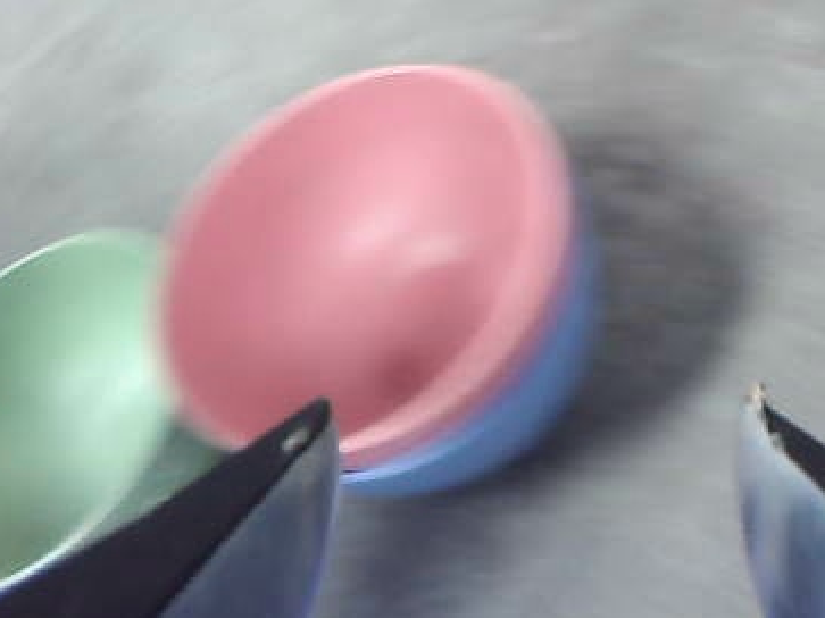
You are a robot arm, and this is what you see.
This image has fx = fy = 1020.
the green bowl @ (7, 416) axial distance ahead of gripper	26.4 cm
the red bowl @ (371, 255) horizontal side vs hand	left
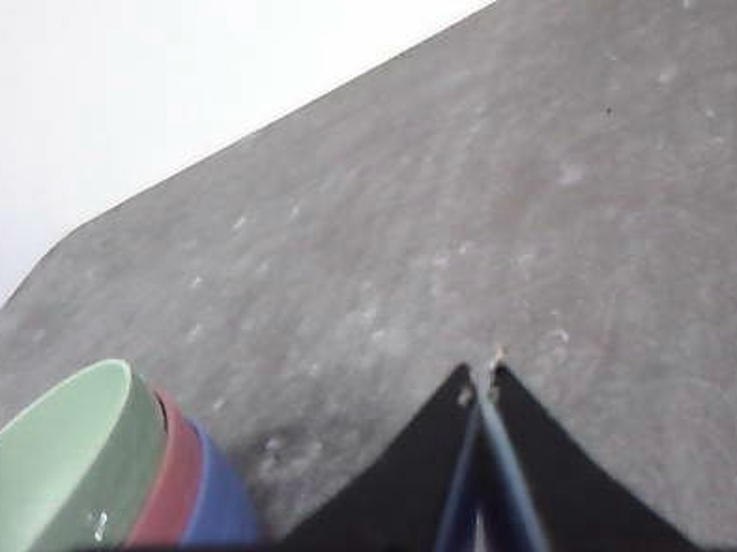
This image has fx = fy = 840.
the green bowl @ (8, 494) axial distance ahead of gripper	20.8 cm
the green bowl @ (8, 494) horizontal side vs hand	left
